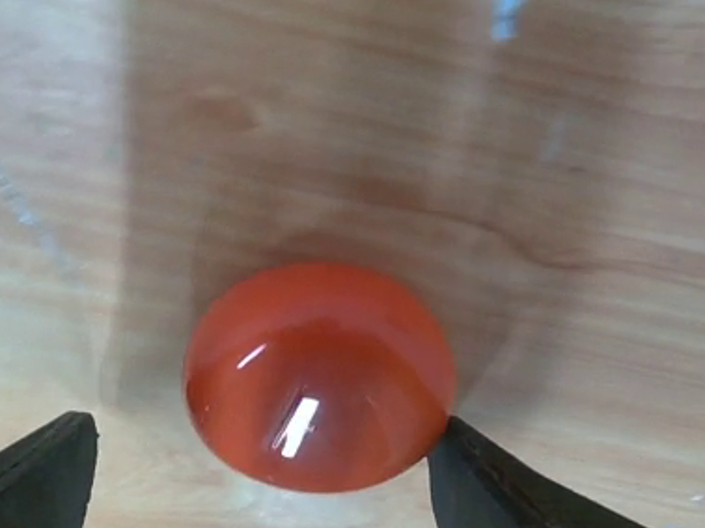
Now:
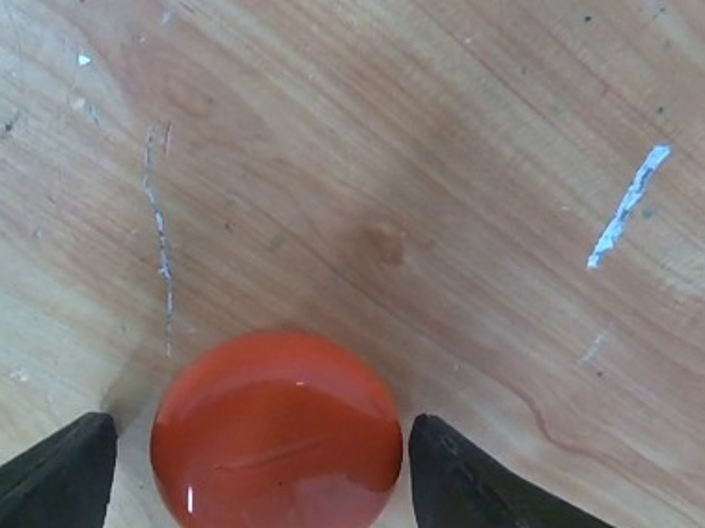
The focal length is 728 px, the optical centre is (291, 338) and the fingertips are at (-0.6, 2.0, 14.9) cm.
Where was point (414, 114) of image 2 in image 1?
out of view
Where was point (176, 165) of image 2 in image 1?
out of view
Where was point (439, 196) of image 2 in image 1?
[257, 29]
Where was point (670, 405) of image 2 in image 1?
[700, 177]
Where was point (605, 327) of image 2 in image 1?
[558, 109]
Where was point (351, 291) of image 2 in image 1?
[218, 175]
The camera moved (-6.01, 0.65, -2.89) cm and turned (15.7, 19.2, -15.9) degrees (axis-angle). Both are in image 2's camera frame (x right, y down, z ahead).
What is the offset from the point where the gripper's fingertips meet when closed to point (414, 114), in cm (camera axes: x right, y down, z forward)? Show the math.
Same point in image 1: out of view, so can't triangulate
Depth by eye ≈ 13.1 cm
Right of the camera = (x − centre x) × depth / focal length = (414 − 291) × 13.1 / 728 = 2.2 cm
Down from the camera = (y − centre y) × depth / focal length = (114 − 338) × 13.1 / 728 = -4.0 cm
Offset = (right, down, depth) − fingertips = (2.2, -4.0, 13.1) − (-0.6, 2.0, 14.9) = (2.8, -6.0, -1.8) cm
Would closing now pinch that exact spot? no
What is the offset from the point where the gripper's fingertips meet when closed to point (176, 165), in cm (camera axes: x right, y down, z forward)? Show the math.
Same point in image 1: out of view, so can't triangulate
Depth by eye ≈ 13.2 cm
Right of the camera = (x − centre x) × depth / focal length = (176 − 291) × 13.2 / 728 = -2.1 cm
Down from the camera = (y − centre y) × depth / focal length = (165 − 338) × 13.2 / 728 = -3.1 cm
Offset = (right, down, depth) − fingertips = (-2.1, -3.1, 13.2) − (-0.6, 2.0, 14.9) = (-1.5, -5.1, -1.7) cm
Would closing now pinch that exact spot? no
